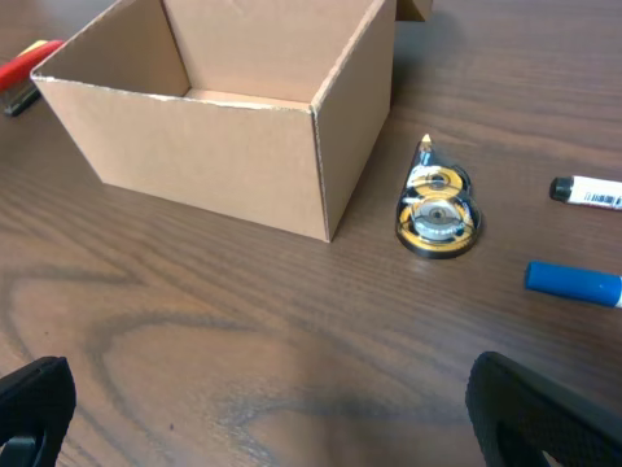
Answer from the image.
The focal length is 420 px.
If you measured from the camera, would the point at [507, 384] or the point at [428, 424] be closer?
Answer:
the point at [507, 384]
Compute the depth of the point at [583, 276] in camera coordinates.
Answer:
roughly 8.7 in
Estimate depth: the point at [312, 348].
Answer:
roughly 8.8 in
